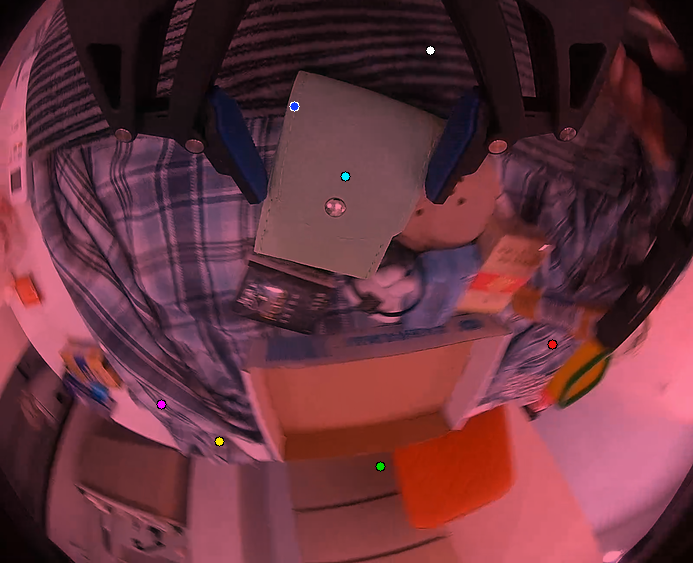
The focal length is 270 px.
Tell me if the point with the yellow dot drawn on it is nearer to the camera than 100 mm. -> no
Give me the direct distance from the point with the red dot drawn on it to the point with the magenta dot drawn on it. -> Just about 478 mm.
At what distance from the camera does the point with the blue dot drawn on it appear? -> About 93 mm from the camera.
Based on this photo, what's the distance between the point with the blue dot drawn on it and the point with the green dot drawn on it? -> Somewhere around 1085 mm.
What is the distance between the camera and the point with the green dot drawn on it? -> The depth is 803 mm.
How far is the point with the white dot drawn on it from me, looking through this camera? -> I'd say 108 mm.
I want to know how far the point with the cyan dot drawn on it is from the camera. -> Looks like 114 mm.
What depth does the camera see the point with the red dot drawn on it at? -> Its depth is about 271 mm.
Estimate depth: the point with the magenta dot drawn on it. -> The camera is 201 mm from the point with the magenta dot drawn on it.
